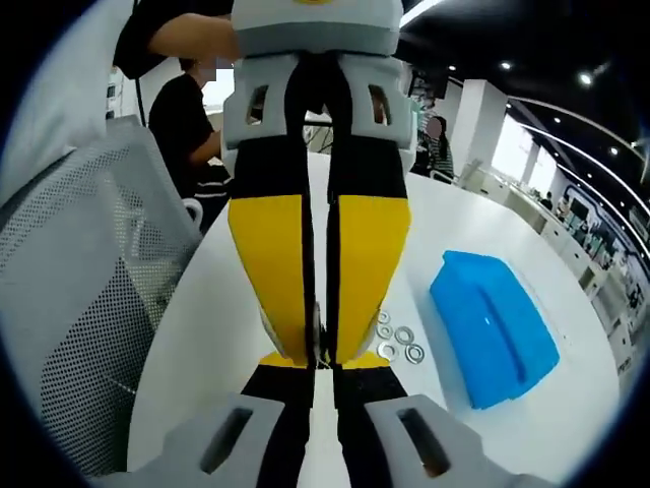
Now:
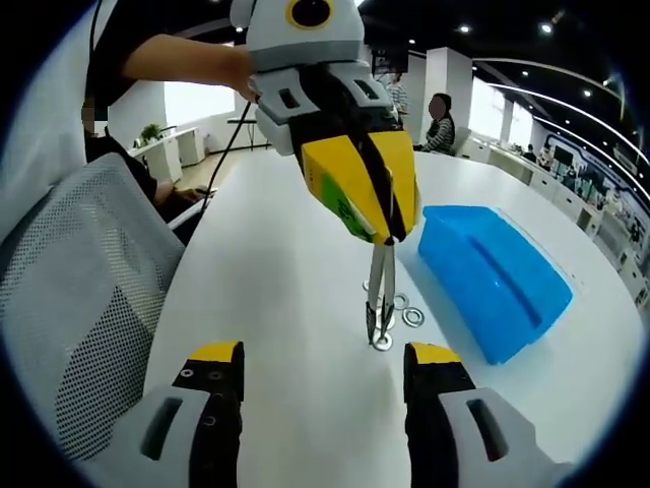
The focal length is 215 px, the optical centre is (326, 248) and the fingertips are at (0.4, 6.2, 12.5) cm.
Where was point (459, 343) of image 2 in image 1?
[451, 385]
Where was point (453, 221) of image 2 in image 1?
[467, 267]
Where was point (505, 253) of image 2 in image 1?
[506, 306]
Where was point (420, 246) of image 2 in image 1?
[433, 286]
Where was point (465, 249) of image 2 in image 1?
[472, 296]
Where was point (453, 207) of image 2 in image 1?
[470, 255]
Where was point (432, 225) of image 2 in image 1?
[448, 268]
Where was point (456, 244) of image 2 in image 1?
[465, 290]
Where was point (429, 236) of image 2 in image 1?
[442, 278]
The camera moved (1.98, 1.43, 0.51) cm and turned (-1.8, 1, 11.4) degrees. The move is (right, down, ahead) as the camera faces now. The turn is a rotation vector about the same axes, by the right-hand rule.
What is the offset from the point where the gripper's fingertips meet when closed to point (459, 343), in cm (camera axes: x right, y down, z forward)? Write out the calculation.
Match in image 1: (451, 385)
Lens distortion: too large to triangulate
Depth ≈ 13.6 cm
Right of the camera ≈ 10.7 cm
Down from the camera ≈ 7.6 cm
From the fingertips = (right, down, depth) - fingertips = (10.7, 7.6, 13.6) - (0.4, 6.2, 12.5) = (10.3, 1.4, 1.1) cm
Between the fingers? no
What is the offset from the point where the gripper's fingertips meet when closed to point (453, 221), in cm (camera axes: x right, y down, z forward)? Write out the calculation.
Match in image 1: (467, 267)
Lens distortion: too large to triangulate
Depth ≈ 21.7 cm
Right of the camera ≈ 14.8 cm
Down from the camera ≈ -3.1 cm
From the fingertips = (right, down, depth) - fingertips = (14.8, -3.1, 21.7) - (0.4, 6.2, 12.5) = (14.4, -9.3, 9.2) cm
Between the fingers? no
